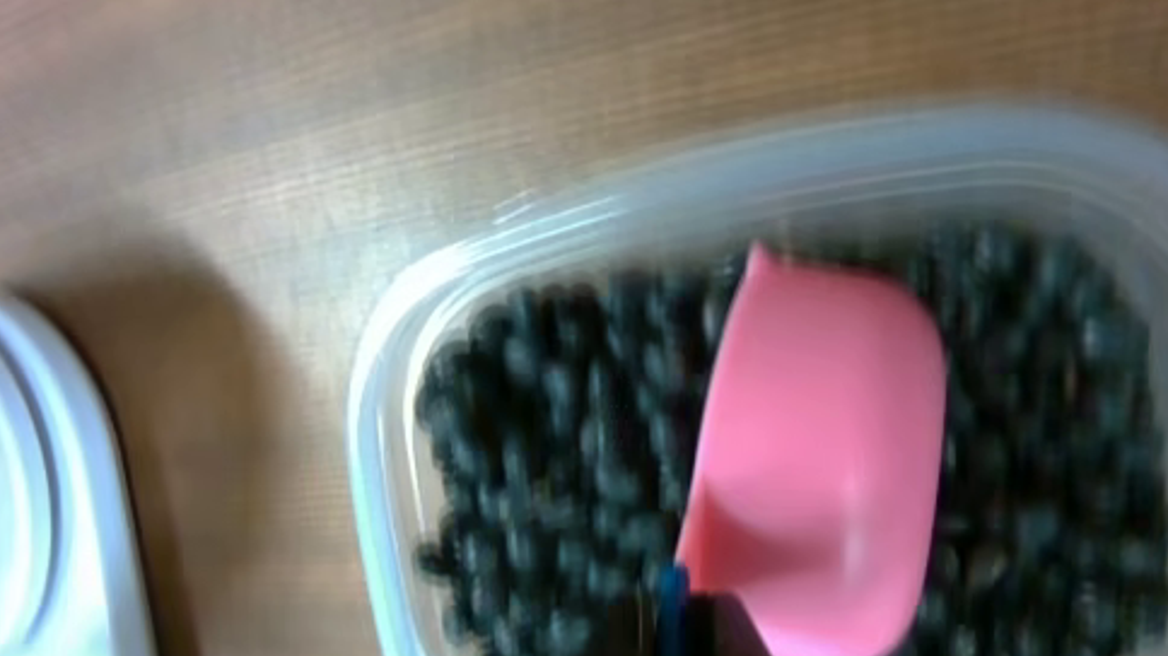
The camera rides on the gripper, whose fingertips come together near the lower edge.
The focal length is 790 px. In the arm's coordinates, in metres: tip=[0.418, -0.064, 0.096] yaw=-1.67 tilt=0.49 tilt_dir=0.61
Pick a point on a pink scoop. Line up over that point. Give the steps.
Pink scoop: at (807, 529)
Where the gripper would land: (676, 630)
Gap right in the picture ~ 0.011 m
Gap up in the picture ~ 0.005 m
Picture right, in the arm's axes = (cos(yaw), sin(yaw)) = (cos(-1.67), sin(-1.67)) = (-0.099, -0.995)
Picture up, in the arm's axes = (-sin(yaw), cos(yaw)) = (0.995, -0.099)
Move = gap right * picture right + gap up * picture up = 0.011 * (-0.099, -0.995) + 0.005 * (0.995, -0.099) = (0.004, -0.011) m
Target = tip + move = (0.418, -0.064) + (0.004, -0.011) = (0.422, -0.075) m
Length of the move = sqrt(0.004**2 + (-0.011)**2) = 0.012 m
Lined up before the move (within 0.02 m)? 0.012 < 0.02, so yes
